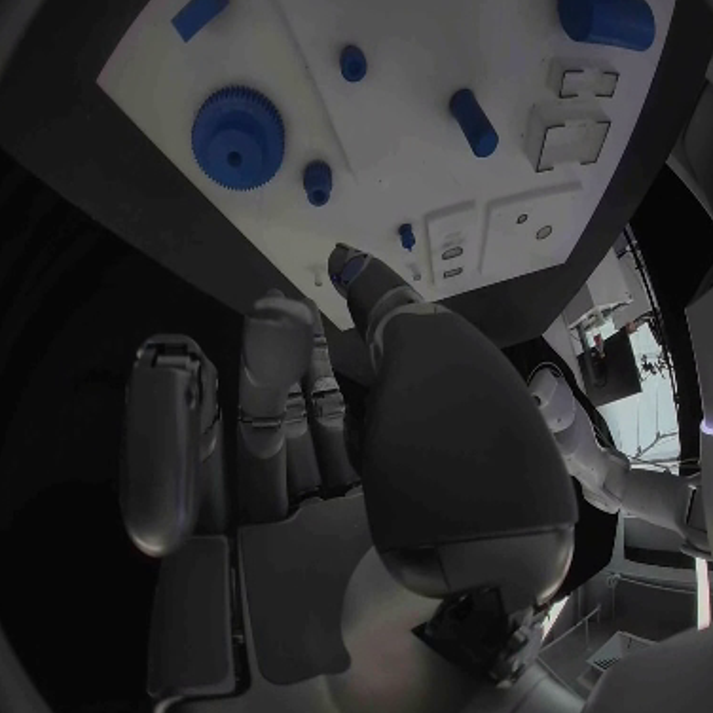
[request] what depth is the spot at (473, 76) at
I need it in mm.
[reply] 104 mm.
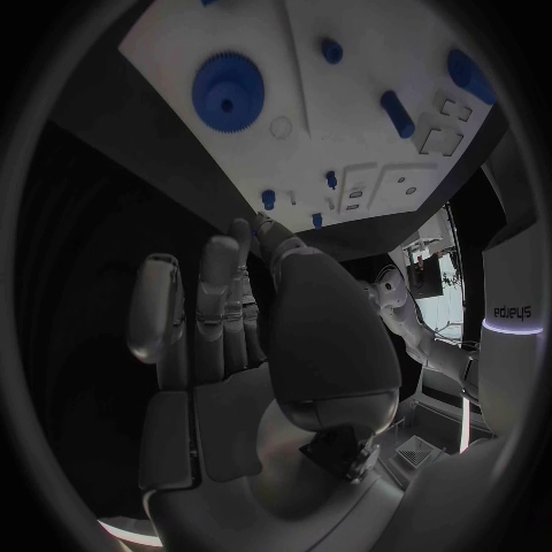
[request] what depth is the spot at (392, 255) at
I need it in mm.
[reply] 1351 mm.
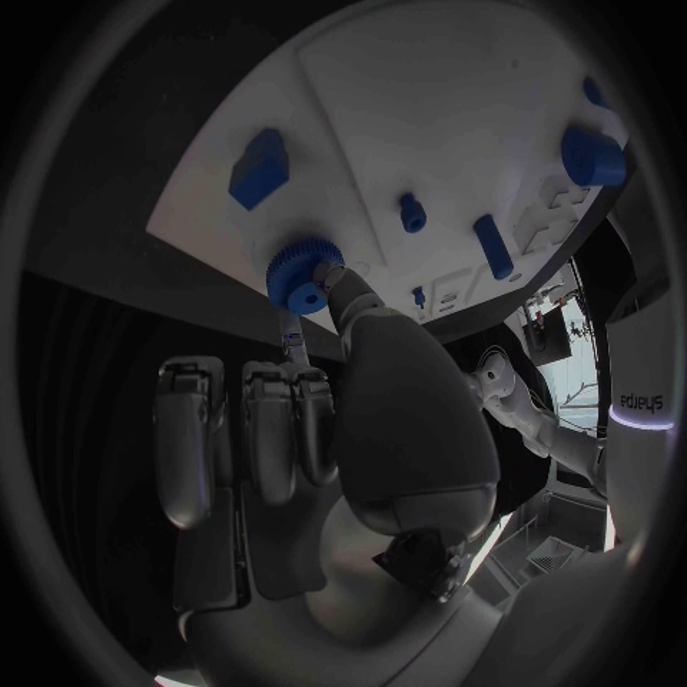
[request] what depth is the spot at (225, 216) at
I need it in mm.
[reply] 92 mm.
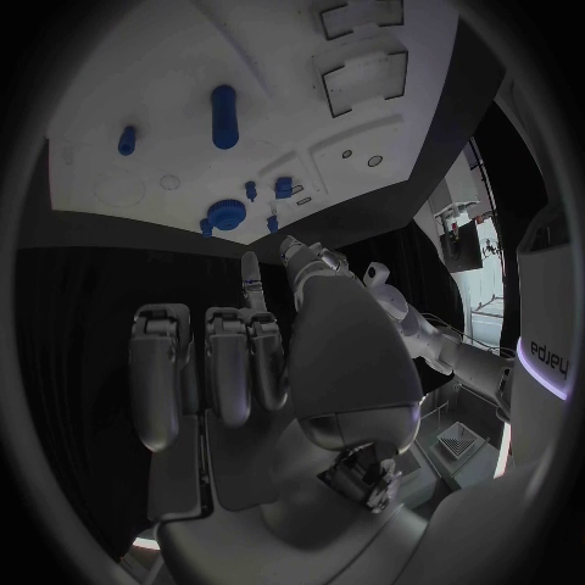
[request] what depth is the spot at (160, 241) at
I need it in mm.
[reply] 256 mm.
